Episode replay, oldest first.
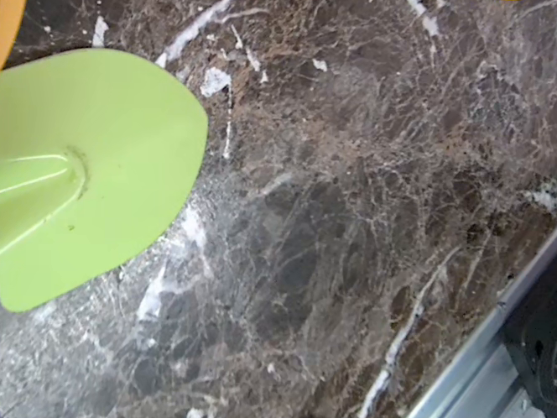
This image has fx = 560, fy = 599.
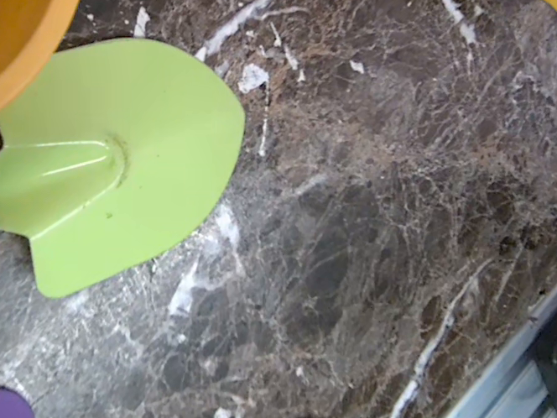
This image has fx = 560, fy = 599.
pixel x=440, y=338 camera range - 30.3cm
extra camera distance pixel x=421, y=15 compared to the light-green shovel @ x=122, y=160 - 9.3cm
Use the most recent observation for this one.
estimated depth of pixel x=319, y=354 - 25.9cm
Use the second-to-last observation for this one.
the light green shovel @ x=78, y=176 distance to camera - 17.6cm
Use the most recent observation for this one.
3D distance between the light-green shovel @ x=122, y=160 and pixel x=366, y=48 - 12.7cm
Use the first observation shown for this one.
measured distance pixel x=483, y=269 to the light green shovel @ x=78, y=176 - 22.9cm
